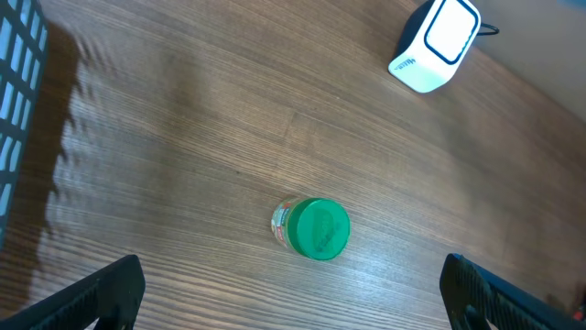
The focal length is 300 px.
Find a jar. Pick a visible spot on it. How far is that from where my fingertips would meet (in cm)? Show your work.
Where the fingertips would meet: pixel (290, 270), depth ≈ 9.5 cm
Jar: pixel (309, 223), depth ≈ 30.9 cm
Forward = object depth − fingertip depth = 30.9 − 9.5 = 21.4 cm
Right of the fingertips ≈ 1.8 cm
Down from the fingertips ≈ 2.6 cm
Distance = √(forward² + right² + down²) = √(21.4² + 1.8² + 2.6²) = 21.6 cm
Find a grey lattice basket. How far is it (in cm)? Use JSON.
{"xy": [23, 22], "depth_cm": 22.1}
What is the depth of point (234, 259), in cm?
35.9
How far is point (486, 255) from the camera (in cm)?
52.7
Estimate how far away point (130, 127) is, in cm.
32.8
